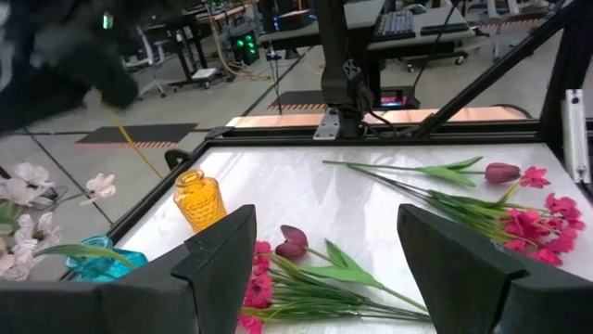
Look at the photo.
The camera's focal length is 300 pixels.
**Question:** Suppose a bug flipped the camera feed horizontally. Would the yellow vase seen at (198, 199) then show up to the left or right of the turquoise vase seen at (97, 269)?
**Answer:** Left

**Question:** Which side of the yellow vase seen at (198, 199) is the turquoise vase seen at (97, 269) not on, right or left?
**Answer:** Right

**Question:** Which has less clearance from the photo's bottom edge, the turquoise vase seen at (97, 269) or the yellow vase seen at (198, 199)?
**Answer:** The turquoise vase

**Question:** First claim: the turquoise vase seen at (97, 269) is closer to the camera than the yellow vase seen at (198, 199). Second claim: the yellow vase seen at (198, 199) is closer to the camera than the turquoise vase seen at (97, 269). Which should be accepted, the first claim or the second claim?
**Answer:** The first claim

